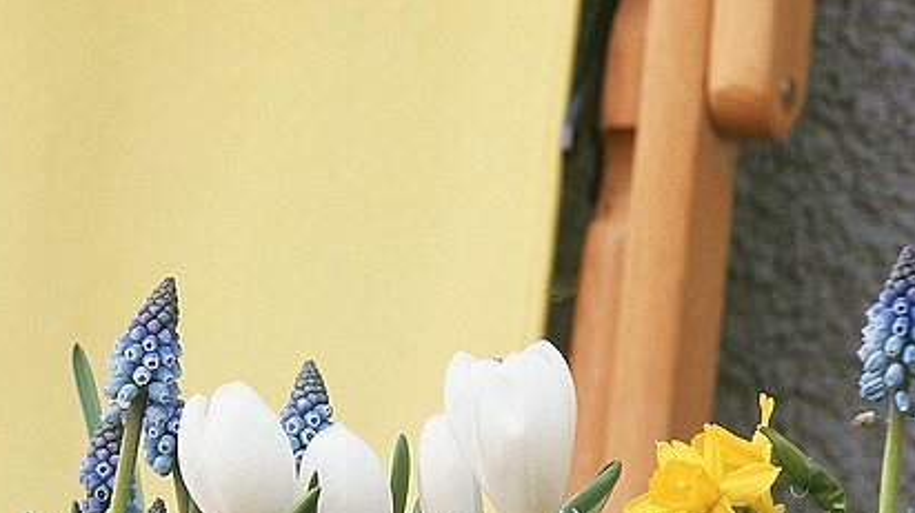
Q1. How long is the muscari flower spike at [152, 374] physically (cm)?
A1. I'd put the muscari flower spike at [152, 374] at 4.9 centimetres.

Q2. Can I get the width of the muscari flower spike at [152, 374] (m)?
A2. roughly 0.019 metres

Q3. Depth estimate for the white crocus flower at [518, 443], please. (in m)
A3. About 1.103 metres.

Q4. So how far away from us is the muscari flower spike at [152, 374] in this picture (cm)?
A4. I'd estimate 116.6 centimetres.

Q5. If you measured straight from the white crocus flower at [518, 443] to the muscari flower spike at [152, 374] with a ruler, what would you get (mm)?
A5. Just about 114 millimetres.

